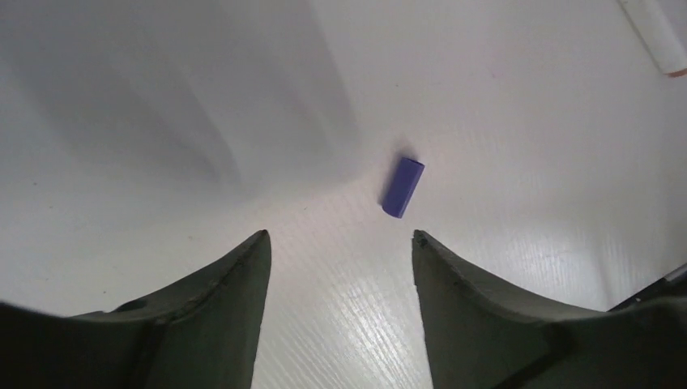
Estimate the camera's range to pixel x=118, y=127. Roughly is fine.
Answer: 14 cm.
From the camera's point of view, is pixel x=511, y=73 or pixel x=608, y=116 farther away?
Answer: Pixel x=608, y=116.
Does the camera see pixel x=258, y=51 from a shorter distance than pixel x=467, y=40? Reply YES or NO.
Answer: YES.
Estimate depth: pixel x=479, y=198. Roughly is fine.
Answer: 20 cm.
